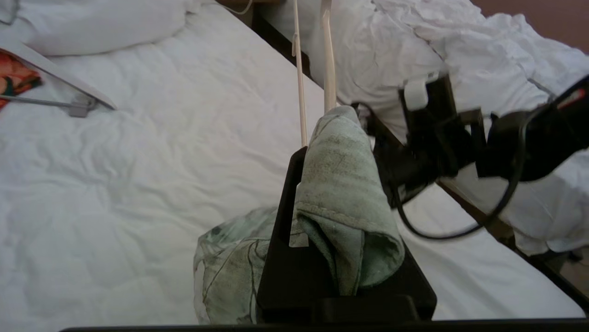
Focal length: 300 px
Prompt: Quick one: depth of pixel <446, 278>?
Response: 47.4 cm.

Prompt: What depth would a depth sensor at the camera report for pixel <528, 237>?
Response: 101.2 cm.

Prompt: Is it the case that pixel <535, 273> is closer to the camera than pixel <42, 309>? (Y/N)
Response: N.

